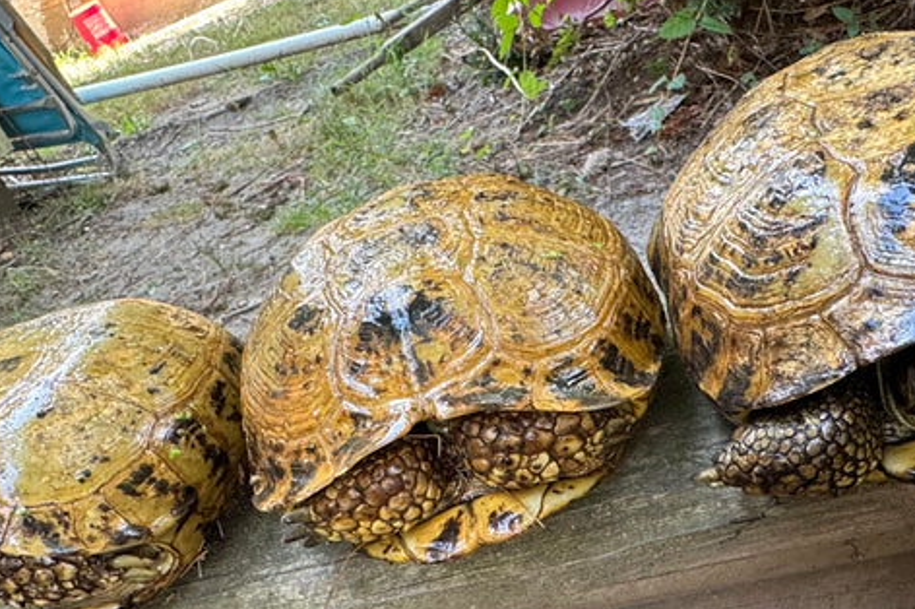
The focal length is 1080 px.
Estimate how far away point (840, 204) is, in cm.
103.2
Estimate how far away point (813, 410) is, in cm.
103.9
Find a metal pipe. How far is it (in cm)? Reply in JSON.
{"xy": [233, 61], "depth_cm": 344.4}
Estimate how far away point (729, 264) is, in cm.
106.9
